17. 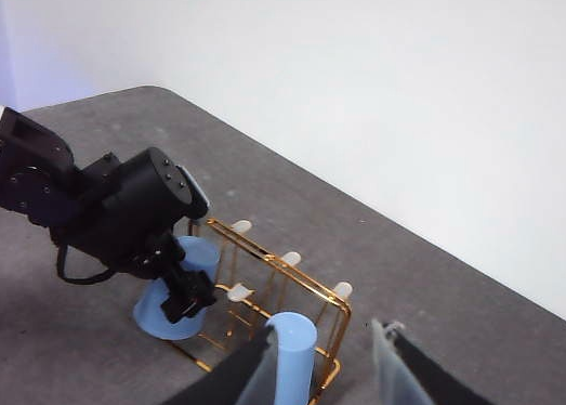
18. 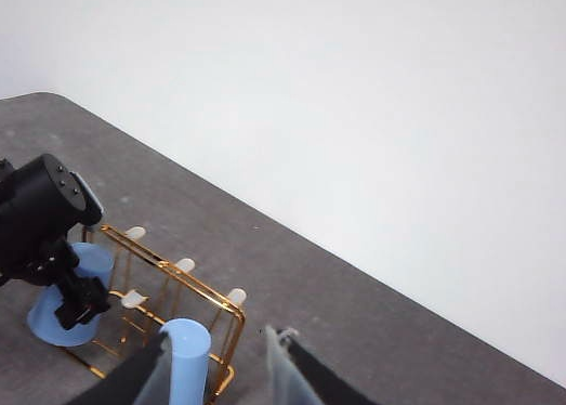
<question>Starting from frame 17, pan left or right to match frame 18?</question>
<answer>right</answer>
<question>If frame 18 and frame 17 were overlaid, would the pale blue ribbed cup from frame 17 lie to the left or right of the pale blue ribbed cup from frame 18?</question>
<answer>right</answer>
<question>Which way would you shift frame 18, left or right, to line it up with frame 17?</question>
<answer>right</answer>
